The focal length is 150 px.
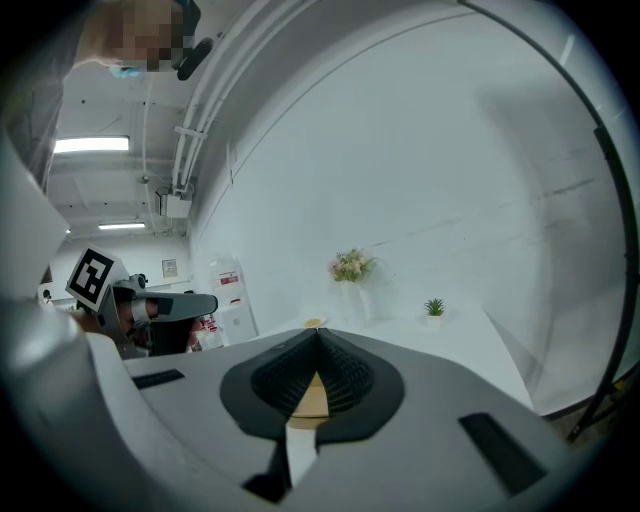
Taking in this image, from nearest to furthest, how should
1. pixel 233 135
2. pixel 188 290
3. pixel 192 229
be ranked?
pixel 233 135 → pixel 192 229 → pixel 188 290

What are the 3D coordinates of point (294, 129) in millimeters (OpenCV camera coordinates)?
(-149, -794, 801)

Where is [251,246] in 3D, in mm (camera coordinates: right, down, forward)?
(-560, -61, 1216)

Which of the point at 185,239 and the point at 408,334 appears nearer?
the point at 408,334

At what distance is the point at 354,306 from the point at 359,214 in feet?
1.219

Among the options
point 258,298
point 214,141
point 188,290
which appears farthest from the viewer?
point 188,290

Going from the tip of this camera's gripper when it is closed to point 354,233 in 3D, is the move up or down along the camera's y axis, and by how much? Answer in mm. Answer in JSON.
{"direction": "up", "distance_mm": 140}

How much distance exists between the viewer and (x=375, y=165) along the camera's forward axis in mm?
542

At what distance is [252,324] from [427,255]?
1490 mm

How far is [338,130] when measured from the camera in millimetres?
621

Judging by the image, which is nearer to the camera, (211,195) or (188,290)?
(211,195)

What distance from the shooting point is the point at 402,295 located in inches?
20.76

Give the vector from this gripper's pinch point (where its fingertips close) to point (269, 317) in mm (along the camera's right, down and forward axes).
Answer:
(-385, 466, 1037)

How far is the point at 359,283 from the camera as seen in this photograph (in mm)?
578

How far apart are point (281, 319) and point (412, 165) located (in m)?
1.170

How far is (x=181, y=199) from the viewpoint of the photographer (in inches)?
89.49

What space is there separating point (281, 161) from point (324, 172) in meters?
0.394

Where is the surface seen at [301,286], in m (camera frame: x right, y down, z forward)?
(-0.096, 0.193, 0.871)

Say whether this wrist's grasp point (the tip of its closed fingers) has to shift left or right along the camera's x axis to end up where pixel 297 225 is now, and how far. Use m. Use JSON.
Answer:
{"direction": "left", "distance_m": 0.109}

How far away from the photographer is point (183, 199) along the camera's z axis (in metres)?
2.310

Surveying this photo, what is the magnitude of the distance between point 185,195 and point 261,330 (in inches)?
118.11

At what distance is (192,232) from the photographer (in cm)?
341.4

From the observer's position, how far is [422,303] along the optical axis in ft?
1.578

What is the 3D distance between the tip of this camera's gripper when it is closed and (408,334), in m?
0.472

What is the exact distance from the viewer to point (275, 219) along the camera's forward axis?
0.975 meters

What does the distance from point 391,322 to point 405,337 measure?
0.124 m
